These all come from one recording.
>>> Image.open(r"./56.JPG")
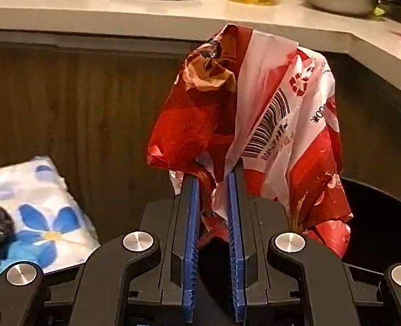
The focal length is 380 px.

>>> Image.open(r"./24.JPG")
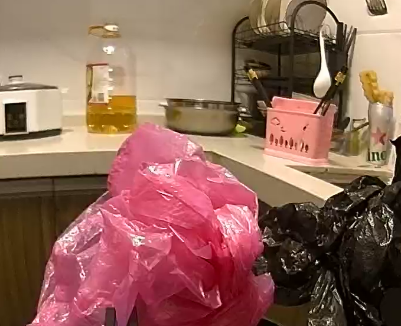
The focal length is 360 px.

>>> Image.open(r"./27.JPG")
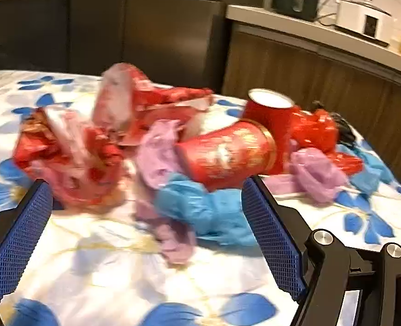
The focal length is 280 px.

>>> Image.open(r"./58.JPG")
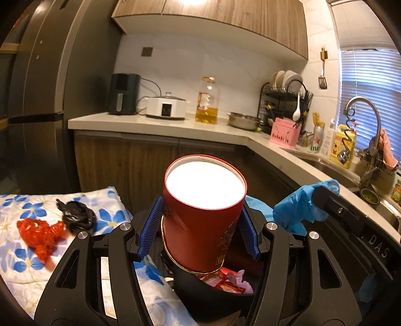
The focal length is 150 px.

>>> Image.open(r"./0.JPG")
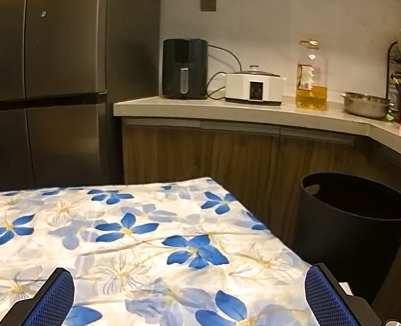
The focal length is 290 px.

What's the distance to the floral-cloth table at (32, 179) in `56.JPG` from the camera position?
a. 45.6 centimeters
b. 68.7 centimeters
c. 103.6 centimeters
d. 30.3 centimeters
a
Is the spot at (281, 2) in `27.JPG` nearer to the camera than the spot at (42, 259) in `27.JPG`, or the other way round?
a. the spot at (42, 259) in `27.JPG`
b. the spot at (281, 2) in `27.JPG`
a
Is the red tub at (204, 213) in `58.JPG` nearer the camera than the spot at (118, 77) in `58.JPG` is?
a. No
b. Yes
b
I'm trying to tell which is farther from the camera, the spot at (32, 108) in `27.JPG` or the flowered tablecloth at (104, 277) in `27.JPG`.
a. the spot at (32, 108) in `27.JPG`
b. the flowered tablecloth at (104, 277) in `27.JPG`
a
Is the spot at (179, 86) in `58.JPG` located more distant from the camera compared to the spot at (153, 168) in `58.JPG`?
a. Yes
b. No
a
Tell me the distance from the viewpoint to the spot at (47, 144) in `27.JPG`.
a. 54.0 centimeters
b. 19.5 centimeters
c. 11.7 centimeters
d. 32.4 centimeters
b
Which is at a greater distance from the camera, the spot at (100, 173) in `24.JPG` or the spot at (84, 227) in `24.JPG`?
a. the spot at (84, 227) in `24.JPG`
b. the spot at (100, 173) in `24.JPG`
b
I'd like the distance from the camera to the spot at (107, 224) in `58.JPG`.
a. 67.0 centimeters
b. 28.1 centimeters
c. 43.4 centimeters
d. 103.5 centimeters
b
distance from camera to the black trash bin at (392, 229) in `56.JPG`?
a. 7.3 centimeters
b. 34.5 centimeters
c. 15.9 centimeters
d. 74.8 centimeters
b
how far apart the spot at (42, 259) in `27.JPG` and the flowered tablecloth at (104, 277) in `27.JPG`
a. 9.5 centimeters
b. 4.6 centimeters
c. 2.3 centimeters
b
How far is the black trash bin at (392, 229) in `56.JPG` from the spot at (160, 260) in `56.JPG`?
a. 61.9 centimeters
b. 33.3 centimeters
b
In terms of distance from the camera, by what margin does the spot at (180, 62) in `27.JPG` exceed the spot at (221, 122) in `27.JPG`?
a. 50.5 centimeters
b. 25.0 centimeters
a
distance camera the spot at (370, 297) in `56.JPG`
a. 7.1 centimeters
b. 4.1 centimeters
a
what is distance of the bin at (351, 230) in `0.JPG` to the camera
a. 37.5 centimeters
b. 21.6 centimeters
a
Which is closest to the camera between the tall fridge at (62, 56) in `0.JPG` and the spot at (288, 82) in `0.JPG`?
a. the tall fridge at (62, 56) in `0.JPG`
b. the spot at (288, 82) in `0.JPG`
a
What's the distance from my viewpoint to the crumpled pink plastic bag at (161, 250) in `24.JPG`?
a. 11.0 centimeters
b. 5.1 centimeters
a
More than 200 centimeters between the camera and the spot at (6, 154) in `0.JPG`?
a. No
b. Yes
a
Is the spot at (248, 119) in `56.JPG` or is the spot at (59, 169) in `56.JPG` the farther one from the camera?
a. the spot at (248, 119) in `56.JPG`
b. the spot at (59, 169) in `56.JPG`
b
